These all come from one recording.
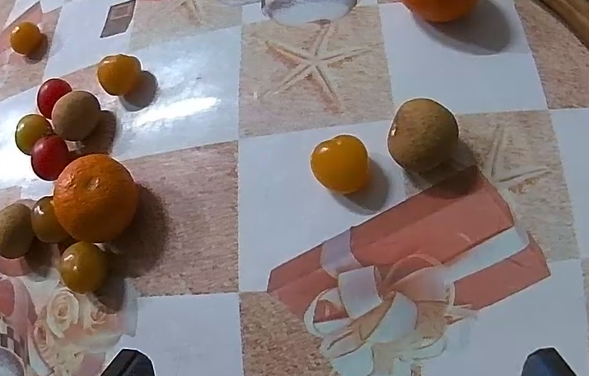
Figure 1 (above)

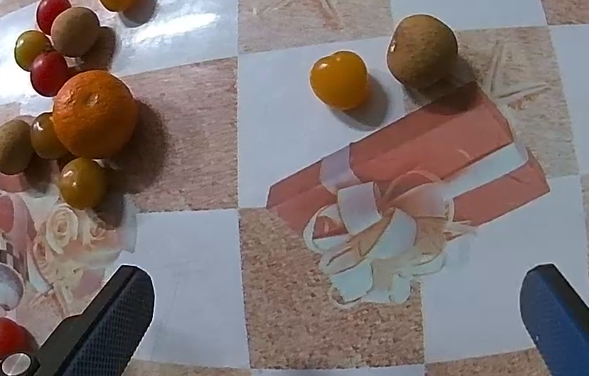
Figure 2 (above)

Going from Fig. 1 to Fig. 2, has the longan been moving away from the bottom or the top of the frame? the bottom
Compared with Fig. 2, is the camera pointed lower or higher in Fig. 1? higher
